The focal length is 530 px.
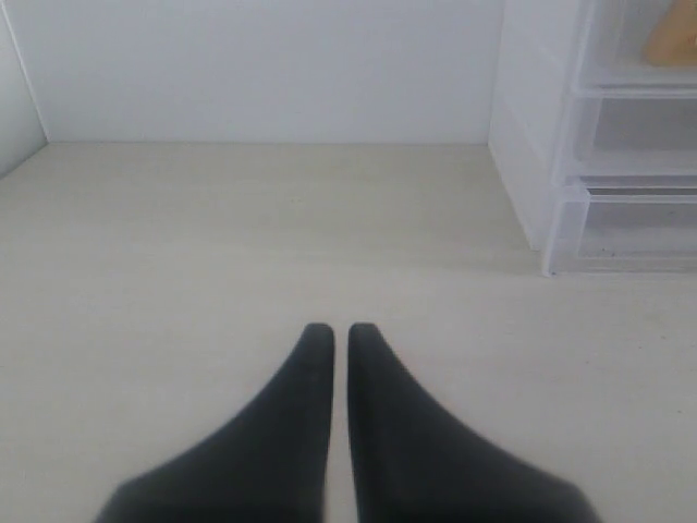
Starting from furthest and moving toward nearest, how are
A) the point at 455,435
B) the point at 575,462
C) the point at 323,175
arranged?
the point at 323,175
the point at 575,462
the point at 455,435

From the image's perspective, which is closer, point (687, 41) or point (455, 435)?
point (455, 435)

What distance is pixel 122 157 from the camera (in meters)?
0.675

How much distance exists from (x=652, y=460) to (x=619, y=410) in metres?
0.035

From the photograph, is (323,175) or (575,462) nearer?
(575,462)

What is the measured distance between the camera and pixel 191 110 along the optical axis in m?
0.678

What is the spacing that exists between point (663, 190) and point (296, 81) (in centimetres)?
40.8

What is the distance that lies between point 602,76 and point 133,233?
16.83 inches

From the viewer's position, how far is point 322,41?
0.615 meters

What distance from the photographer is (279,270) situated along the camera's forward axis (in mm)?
461

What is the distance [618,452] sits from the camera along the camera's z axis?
306 millimetres

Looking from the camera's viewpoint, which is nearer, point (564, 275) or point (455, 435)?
point (455, 435)

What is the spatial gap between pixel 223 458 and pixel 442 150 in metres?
0.626

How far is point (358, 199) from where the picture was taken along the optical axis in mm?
566

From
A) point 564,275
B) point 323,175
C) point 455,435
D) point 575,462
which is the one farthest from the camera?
point 323,175

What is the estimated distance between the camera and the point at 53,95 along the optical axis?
2.256 feet

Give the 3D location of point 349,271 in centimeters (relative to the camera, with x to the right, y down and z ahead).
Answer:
(0.2, 3.0, 45.7)

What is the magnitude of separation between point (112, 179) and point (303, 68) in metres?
0.257

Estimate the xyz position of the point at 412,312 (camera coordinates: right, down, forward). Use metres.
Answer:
(0.051, 0.058, 0.412)

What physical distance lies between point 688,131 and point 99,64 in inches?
24.63

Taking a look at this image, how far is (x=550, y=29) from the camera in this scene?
426 mm

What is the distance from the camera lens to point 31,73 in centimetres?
67.5

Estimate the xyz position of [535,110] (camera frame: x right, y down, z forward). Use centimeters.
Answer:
(16.5, -11.1, 47.1)
